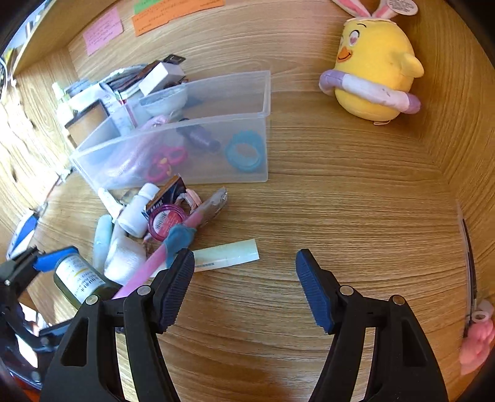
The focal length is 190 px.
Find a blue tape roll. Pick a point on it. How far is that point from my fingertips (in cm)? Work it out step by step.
Where the fingertips would meet: pixel (245, 257), depth ≈ 12.9 cm
Blue tape roll: pixel (244, 164), depth ≈ 16.6 cm
Ahead = object depth − fingertip depth = 16.6 − 12.9 = 3.7 cm
Right of the fingertips ≈ 0.0 cm
Down from the fingertips ≈ -7.3 cm
Distance = √(ahead² + right² + down²) = √(3.7² + 0.0² + (-7.3)²) = 8.2 cm
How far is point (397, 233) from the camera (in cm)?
12.2
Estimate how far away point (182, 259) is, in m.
0.098
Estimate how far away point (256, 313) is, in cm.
11.0
